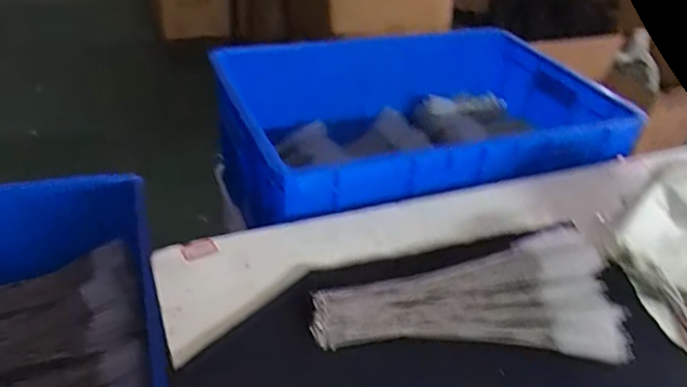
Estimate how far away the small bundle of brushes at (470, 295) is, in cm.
56.8
